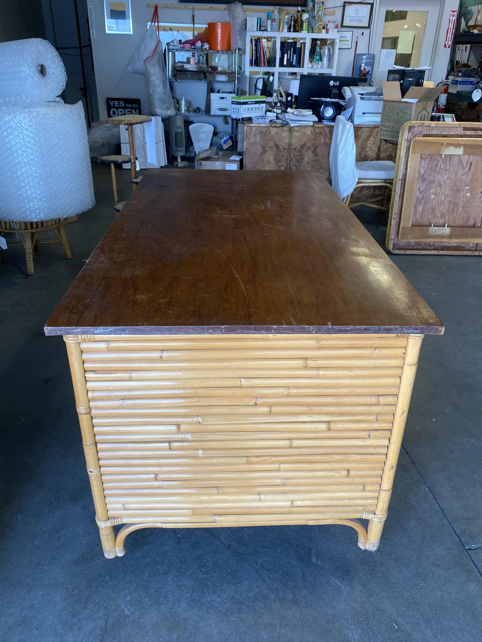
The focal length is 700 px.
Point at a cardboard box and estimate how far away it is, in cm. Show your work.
Location: (404, 107)
Edges: (380, 125), (442, 86)
Size in the image = sqrt((442 - 380)**2 + (125 - 86)**2) = 73 px
Physical size ~ 51.9 cm
Distance = focal length * physical size / size in the image = 700 * 51.9 / 73 = 497.7 cm
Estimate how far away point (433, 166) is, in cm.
437.8
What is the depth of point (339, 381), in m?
2.486
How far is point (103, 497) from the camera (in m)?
2.579
